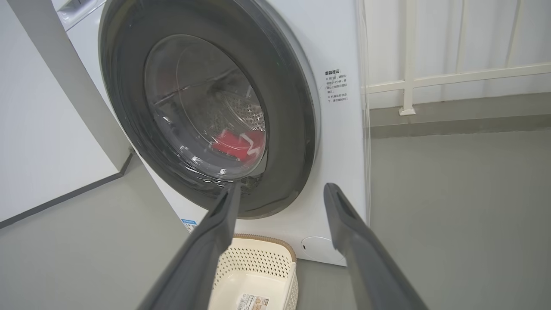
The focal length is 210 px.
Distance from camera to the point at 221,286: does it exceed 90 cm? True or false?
false
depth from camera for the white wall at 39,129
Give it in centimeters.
That's 129 cm.
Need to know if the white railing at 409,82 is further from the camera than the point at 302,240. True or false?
true
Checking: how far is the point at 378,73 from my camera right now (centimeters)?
About 95 cm.
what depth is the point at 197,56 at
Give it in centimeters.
That's 41 cm.
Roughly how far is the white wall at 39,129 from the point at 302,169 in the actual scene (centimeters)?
It's about 185 cm.
